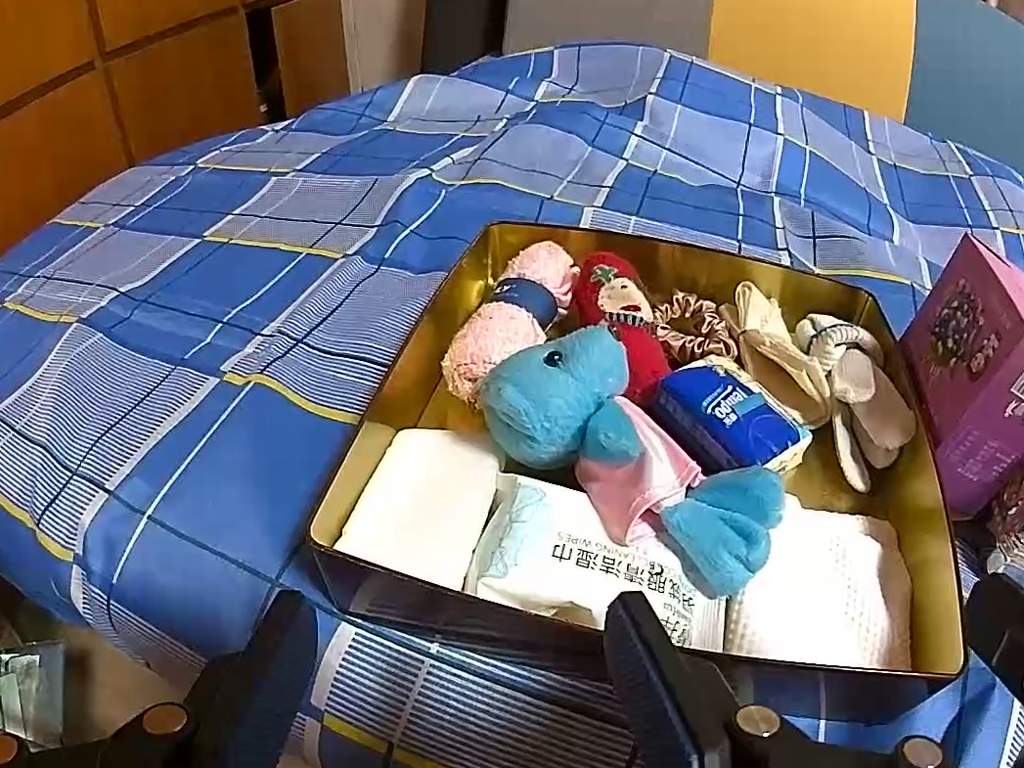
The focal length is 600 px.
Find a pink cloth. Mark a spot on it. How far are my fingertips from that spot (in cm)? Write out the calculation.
Where the fingertips would meet: pixel (457, 597), depth ~ 13.1 cm
Pink cloth: pixel (654, 482), depth ~ 23.4 cm
Forward = object depth - fingertip depth = 23.4 - 13.1 = 10.3 cm
Right of the fingertips ~ 7.9 cm
Down from the fingertips ~ -1.8 cm
Distance = sqrt(forward**2 + right**2 + down**2) = sqrt(10.3**2 + 7.9**2 + (-1.8)**2) = 13.1 cm
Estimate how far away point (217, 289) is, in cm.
44.8
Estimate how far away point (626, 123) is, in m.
0.620
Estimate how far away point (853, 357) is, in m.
0.298
